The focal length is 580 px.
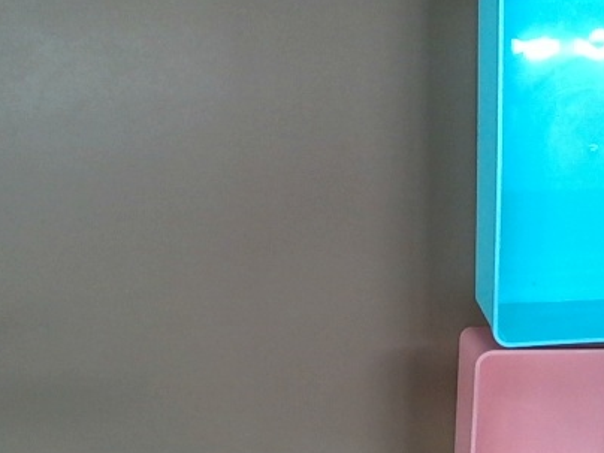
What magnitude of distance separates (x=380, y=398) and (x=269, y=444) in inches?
4.64

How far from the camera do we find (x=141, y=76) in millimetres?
503

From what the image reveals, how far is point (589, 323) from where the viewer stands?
18.53 inches

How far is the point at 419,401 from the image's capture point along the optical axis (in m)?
0.538

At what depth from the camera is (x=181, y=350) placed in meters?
0.539

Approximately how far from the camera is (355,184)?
50.6 centimetres

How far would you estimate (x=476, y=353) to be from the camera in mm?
466

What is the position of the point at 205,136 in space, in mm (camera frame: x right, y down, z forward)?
(-82, -75, 506)

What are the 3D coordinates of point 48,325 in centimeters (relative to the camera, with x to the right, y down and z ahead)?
(-23.6, 9.2, 54.2)

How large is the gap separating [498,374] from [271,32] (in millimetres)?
370

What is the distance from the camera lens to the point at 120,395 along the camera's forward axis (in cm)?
54.9

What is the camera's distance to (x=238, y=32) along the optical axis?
0.494 metres

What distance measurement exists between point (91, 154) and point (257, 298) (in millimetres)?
190

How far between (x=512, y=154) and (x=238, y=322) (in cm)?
28.7
